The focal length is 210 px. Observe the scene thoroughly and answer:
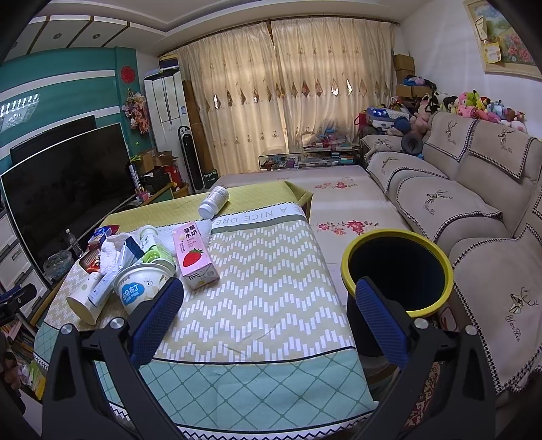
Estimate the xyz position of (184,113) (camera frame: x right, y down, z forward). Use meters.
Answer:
(-1.111, -1.419, 2.311)

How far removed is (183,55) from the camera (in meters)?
2.13

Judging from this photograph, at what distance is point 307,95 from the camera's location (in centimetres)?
239.9

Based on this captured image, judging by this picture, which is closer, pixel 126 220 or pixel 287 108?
pixel 126 220

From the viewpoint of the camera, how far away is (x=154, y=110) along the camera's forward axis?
6.857 ft

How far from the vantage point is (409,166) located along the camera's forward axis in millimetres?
1321

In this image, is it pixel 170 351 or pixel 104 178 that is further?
pixel 104 178

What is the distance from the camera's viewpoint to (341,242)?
115.9 cm

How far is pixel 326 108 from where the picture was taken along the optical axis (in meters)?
2.44

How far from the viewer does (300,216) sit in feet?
1.42

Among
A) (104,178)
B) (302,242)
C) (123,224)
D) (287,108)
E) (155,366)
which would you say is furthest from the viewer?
(287,108)

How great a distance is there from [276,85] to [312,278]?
284.6 cm

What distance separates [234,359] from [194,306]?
105 millimetres

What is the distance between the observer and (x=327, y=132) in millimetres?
2607

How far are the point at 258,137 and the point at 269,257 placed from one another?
9.030 feet

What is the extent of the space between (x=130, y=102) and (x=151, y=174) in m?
1.04

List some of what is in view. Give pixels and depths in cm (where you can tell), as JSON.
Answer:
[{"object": "white bottle", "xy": [213, 201], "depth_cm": 47.7}, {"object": "blue-label pudding tub", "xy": [137, 289], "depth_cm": 20.6}, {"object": "yellow-rimmed dark bin", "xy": [396, 270], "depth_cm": 41.8}, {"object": "pink strawberry milk box", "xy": [193, 255], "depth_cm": 30.0}, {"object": "beige sofa", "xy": [474, 210]}]

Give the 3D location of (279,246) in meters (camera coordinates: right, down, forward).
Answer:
(0.018, 0.043, 0.358)
